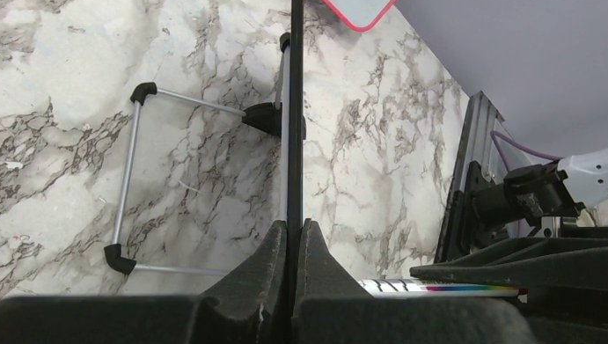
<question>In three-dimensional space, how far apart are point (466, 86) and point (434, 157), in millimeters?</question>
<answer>297 millimeters</answer>
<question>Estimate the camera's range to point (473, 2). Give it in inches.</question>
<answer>27.2 inches</answer>
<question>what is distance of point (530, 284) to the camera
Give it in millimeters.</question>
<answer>177 millimeters</answer>
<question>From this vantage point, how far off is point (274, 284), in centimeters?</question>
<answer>8.5 centimeters</answer>
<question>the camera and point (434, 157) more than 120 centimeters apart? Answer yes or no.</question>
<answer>No</answer>
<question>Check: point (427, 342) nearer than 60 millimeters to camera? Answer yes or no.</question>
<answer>Yes</answer>
